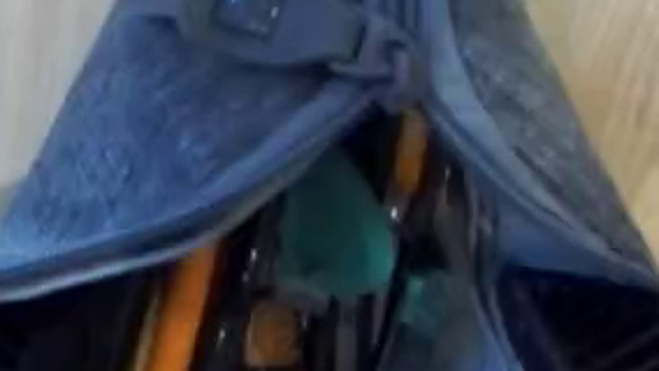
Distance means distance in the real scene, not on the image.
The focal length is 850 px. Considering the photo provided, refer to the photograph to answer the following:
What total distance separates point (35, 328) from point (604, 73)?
0.161m

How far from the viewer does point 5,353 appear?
0.157 m

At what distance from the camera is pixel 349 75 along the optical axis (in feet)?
0.521

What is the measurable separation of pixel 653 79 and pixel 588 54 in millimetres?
20

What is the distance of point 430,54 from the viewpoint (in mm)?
162

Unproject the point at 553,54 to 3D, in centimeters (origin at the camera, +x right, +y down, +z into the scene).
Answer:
(6.0, -3.5, 23.2)

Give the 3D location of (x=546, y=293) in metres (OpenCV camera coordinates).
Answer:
(0.044, 0.022, 0.172)

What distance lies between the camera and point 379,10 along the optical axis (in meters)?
0.164

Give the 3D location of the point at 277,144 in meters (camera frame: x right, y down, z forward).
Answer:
(-0.010, -0.007, 0.159)

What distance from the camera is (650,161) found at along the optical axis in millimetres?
245

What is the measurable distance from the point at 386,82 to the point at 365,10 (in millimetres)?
15

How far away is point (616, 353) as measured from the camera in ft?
0.531

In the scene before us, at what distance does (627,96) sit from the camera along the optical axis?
238 mm

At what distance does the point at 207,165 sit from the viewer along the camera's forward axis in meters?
0.160

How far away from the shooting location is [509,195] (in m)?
0.165

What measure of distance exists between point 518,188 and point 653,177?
0.323 feet
